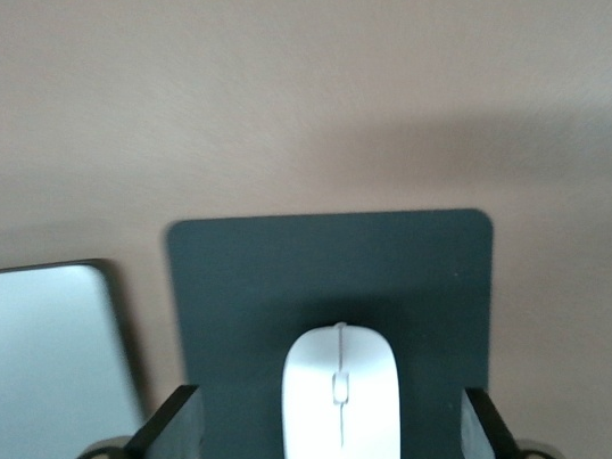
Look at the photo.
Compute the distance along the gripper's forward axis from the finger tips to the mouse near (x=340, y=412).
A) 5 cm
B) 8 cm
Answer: A
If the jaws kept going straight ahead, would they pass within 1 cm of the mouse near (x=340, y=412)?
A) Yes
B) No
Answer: B
